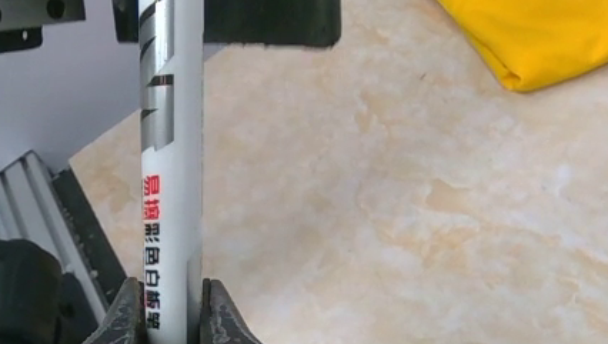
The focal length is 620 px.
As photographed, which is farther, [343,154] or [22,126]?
[22,126]

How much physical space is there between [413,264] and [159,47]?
1.277ft

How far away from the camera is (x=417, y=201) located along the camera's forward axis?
492mm

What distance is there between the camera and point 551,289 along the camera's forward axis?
1.383 feet

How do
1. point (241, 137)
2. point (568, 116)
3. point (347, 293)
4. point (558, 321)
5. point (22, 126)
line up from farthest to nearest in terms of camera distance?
point (22, 126) > point (241, 137) > point (568, 116) > point (347, 293) > point (558, 321)

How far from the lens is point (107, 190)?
1.988 ft

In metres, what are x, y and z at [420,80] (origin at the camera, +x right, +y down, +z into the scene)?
(0.098, -0.079, 0.571)

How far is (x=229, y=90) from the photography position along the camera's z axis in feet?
2.121

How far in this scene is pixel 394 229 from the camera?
18.97 inches

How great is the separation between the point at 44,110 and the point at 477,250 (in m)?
0.485

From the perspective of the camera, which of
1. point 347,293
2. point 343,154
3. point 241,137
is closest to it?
point 347,293

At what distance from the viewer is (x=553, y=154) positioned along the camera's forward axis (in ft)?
1.592

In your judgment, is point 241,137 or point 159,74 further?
point 241,137

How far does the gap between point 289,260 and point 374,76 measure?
0.202 m

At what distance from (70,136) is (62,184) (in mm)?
88

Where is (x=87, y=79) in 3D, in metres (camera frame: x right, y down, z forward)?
(-0.248, -0.107, 0.683)

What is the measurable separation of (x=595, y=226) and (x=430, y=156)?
0.420 feet

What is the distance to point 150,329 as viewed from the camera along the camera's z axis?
107mm

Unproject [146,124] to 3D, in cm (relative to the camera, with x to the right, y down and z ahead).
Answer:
(-2.5, -0.8, 9.7)

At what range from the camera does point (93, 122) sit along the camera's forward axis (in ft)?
2.348

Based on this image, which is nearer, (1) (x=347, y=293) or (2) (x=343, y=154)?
(1) (x=347, y=293)

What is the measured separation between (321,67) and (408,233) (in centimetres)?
21.7

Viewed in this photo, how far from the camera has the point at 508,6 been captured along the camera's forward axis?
554mm
